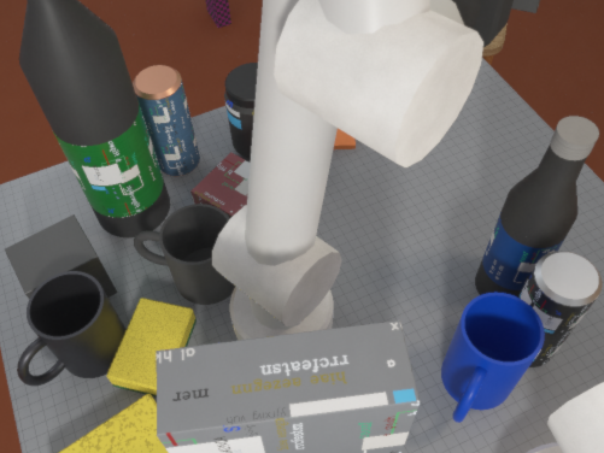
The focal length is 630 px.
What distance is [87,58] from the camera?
0.531 m

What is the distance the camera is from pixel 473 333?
60.5cm

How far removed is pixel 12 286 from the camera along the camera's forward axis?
2.253 ft

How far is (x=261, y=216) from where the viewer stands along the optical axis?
492 millimetres

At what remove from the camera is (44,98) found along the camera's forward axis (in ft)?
1.811

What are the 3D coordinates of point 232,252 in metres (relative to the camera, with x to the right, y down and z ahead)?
(-0.061, 0.023, 0.541)

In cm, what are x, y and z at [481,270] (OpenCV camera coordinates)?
(18.2, 4.5, 64.8)

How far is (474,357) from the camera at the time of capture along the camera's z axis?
0.522 m

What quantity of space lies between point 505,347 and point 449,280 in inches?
4.00

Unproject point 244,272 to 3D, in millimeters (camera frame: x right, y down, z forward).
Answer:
(-50, 40, 537)

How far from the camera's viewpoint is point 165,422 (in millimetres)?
386

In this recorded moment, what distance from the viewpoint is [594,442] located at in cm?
37.1

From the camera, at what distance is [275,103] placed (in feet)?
1.364
